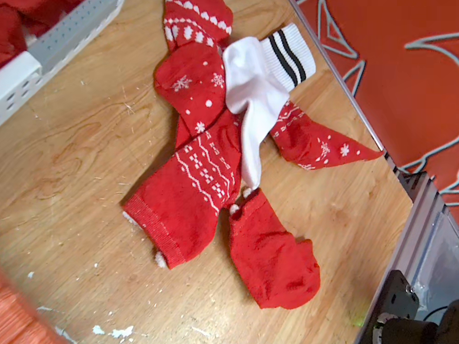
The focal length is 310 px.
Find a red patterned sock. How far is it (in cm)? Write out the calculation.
Position in the image: (277, 266)
Edge pixels: (243, 204), (303, 304)
Size in pixels = √((303 − 243)² + (304 − 204)²) = 117 px
Actual size ≈ 13.2 cm
Distance from the camera = focal length × actual size ÷ size in pixels = 310 × 13.2 ÷ 117 = 35.0 cm
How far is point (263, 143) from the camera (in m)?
0.377
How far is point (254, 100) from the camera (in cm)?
31.1
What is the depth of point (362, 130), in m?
0.484
